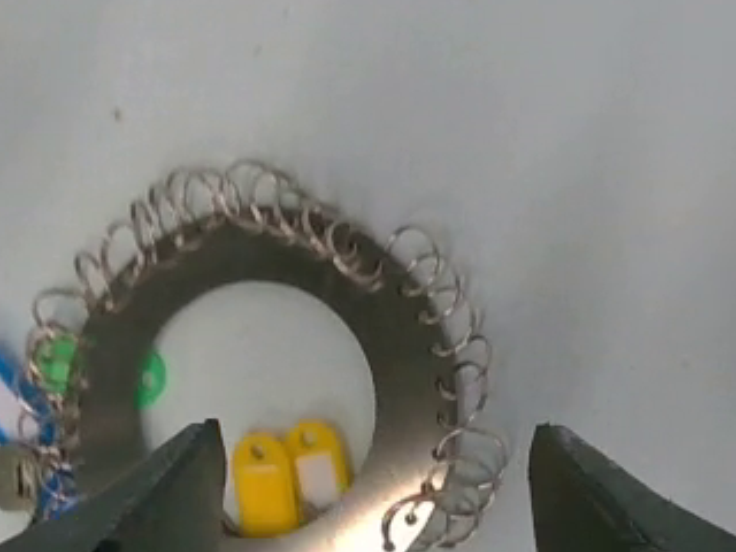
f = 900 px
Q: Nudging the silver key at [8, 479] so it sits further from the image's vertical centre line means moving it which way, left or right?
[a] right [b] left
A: [b] left
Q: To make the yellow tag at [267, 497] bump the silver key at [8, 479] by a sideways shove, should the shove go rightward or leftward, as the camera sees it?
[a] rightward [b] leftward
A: [b] leftward
